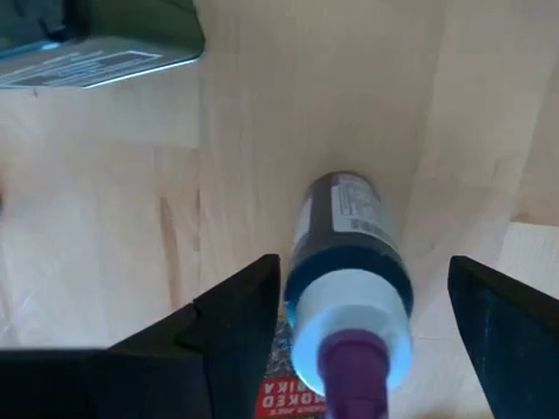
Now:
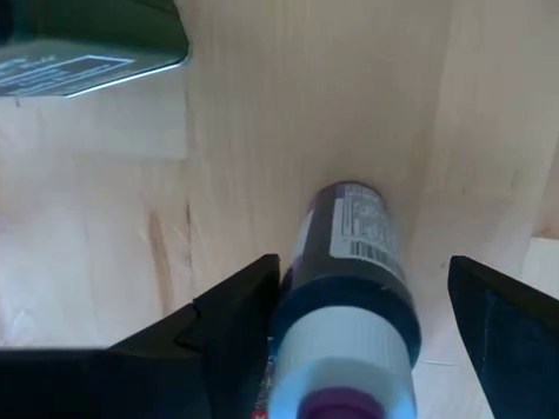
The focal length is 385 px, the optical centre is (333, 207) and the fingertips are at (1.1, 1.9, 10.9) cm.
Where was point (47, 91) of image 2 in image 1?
[76, 81]
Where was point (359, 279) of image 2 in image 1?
[360, 247]
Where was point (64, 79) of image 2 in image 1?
[96, 71]
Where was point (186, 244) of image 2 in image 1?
[195, 229]
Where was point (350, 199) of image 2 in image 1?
[344, 186]
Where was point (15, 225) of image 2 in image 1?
[28, 210]
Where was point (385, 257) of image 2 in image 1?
[380, 232]
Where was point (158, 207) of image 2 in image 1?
[168, 195]
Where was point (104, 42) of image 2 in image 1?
[145, 39]
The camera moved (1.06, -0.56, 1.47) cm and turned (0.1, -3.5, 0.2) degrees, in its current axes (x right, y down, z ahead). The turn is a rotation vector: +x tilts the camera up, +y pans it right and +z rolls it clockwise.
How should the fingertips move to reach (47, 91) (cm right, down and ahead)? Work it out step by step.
Same point in image 1: (76, 81)
Lens distortion: small
Corrected for the turn = (76, 81) rotated by (-0.1, 3.5, -0.2) degrees = (108, 87)
Disparity in x = 108 − 47 = 61 px
Pixels from centre = 108 − 333 = -225 px
Depth = (focal length × move right − pixels from centre × move ahead) ÷ disparity = (385 × 1.06 − (-225) × 1.47) ÷ 61 = (408.1 − (-330.75)) ÷ 61 = 738.85 ÷ 61 = 12.1 cm
Right of the camera = (x − centre x) × depth ÷ focal length = (47 − 333) × 12.1 ÷ 385 = -9.0 cm
Down from the camera = (y − centre y) × depth ÷ focal length = (91 − 207) × 12.1 ÷ 385 = -3.6 cm
Offset = (right, down, depth) − fingertips = (-9.0, -3.6, 12.1) − (1.1, 1.9, 10.9) = (-10.1, -5.5, 1.2) cm
Would the fingertips close on that exact spot? no
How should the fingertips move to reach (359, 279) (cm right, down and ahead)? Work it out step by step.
Same point in image 1: (360, 247)
Lens distortion: small
Corrected for the turn = (360, 247) rotated by (-0.1, 3.5, -0.2) degrees = (384, 248)
Disparity in y = 248 − 279 = -31 px
Pixels from centre = 248 − 207 = 41 px
Depth = (focal length × move down − pixels from centre × move ahead) ÷ disparity = (385 × (-0.56) − 41 × 1.47) ÷ (-31) = (-215.6 − 60.27) ÷ (-31) = -275.87 ÷ (-31) = 8.9 cm
Right of the camera = (x − centre x) × depth ÷ focal length = (359 − 333) × 8.9 ÷ 385 = 0.6 cm
Down from the camera = (y − centre y) × depth ÷ focal length = (279 − 207) × 8.9 ÷ 385 = 1.7 cm
Offset = (right, down, depth) − fingertips = (0.6, 1.7, 8.9) − (1.1, 1.9, 10.9) = (-0.5, -0.2, -2.0) cm
Would the fingertips close on that exact spot? yes
